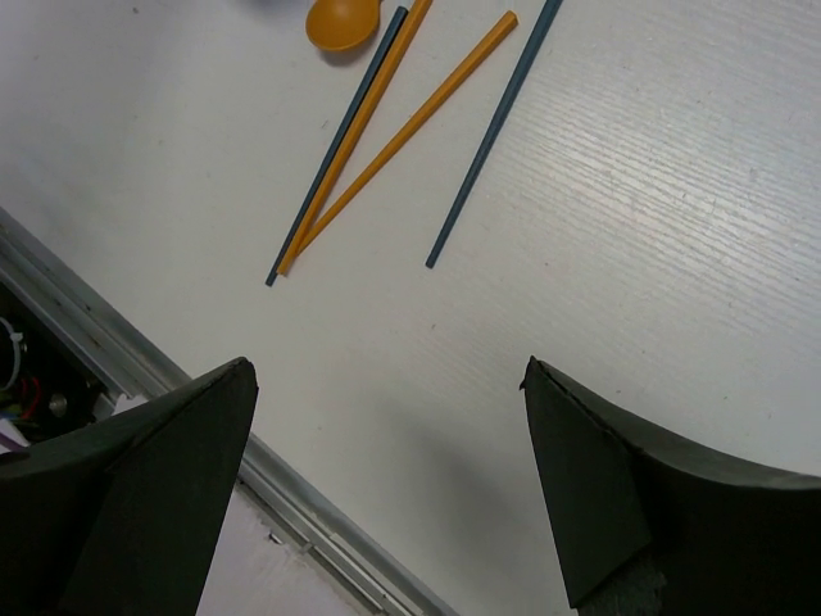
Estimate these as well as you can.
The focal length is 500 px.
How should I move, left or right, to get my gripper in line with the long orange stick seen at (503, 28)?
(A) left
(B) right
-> B
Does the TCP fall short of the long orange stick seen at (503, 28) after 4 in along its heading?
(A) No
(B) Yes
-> B
